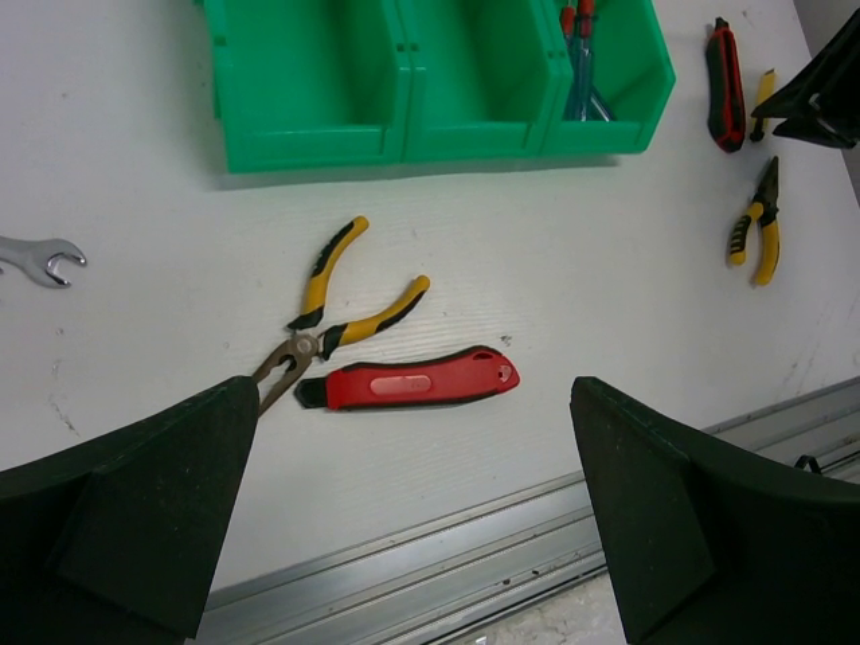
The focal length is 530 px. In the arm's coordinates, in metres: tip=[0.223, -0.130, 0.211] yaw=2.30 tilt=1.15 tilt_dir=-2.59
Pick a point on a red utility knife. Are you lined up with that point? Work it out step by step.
Red utility knife: at (470, 375)
Going straight down, the gripper lands at: (304, 425)
Gap right in the picture ≈ 0.112 m
Gap up in the picture ≈ 0.037 m
Picture right, in the arm's axes = (cos(yaw), sin(yaw)) = (cos(2.30), sin(2.30)) = (-0.666, 0.746)
Picture up, in the arm's axes = (-sin(yaw), cos(yaw)) = (-0.746, -0.666)
Move = gap right · picture right + gap up · picture up = 0.112 · (-0.666, 0.746) + 0.037 · (-0.746, -0.666) = (-0.102, 0.059) m
Goal = tip + move = (0.223, -0.130) + (-0.102, 0.059) = (0.121, -0.071) m
Distance to move = √((-0.102)² + 0.059²) = 0.118 m
Lined up (within 0.02 m)? 0.118 ≥ 0.02, so no
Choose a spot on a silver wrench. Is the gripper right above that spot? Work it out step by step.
Silver wrench: at (36, 258)
Going straight down, the gripper lands at: (304, 425)
Gap right in the picture ≈ -0.160 m
Gap up in the picture ≈ 0.092 m
Picture right, in the arm's axes = (cos(yaw), sin(yaw)) = (cos(2.30), sin(2.30)) = (-0.666, 0.746)
Picture up, in the arm's axes = (-sin(yaw), cos(yaw)) = (-0.746, -0.666)
Move = gap right · picture right + gap up · picture up = -0.160 · (-0.666, 0.746) + 0.092 · (-0.746, -0.666) = (0.038, -0.181) m
Goal = tip + move = (0.223, -0.130) + (0.038, -0.181) = (0.261, -0.311) m
Distance to move = √(0.038² + (-0.181)²) = 0.185 m
Lined up (within 0.02 m)? 0.185 ≥ 0.02, so no
